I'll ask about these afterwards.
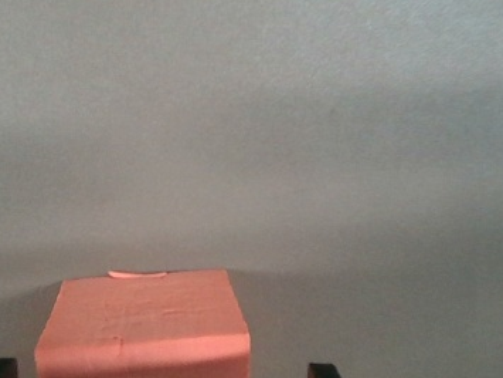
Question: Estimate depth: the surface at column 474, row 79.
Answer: 8.5 inches.

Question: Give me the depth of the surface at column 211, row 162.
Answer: 8.0 inches.

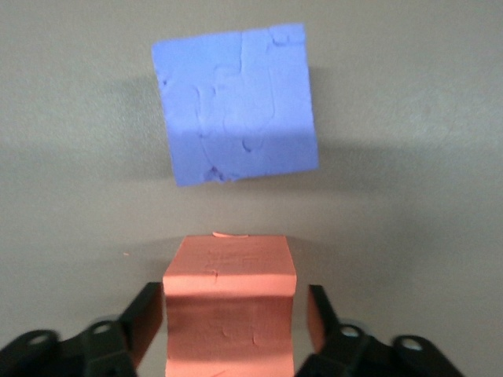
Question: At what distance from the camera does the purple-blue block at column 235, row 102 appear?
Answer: 4.9 inches.

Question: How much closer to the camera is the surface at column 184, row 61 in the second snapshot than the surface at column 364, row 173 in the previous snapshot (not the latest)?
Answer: 3.7 inches.

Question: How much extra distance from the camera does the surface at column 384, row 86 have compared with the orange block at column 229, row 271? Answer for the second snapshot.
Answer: 1.6 inches.

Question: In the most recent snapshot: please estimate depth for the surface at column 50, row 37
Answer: 6.7 inches.

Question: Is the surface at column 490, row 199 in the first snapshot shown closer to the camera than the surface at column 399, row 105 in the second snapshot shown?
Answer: No.

